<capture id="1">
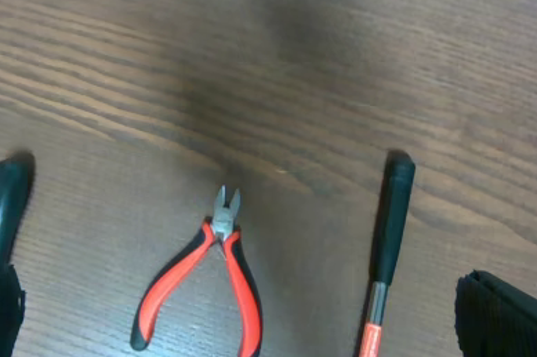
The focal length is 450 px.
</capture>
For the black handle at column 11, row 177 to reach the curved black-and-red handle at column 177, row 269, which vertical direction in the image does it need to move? down
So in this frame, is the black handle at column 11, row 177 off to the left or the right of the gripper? left
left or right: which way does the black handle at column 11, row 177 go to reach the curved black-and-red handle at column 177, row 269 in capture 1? right
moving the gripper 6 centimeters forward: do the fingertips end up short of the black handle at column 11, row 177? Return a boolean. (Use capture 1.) true
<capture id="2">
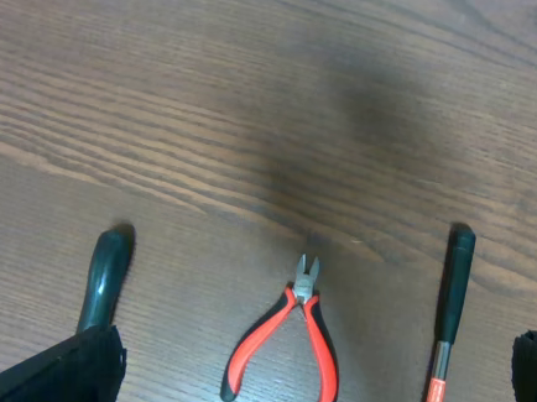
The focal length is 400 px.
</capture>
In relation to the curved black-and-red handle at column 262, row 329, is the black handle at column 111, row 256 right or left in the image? left
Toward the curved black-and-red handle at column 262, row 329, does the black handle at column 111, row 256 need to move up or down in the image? down
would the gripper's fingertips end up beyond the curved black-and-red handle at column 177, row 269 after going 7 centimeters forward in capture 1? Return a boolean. false
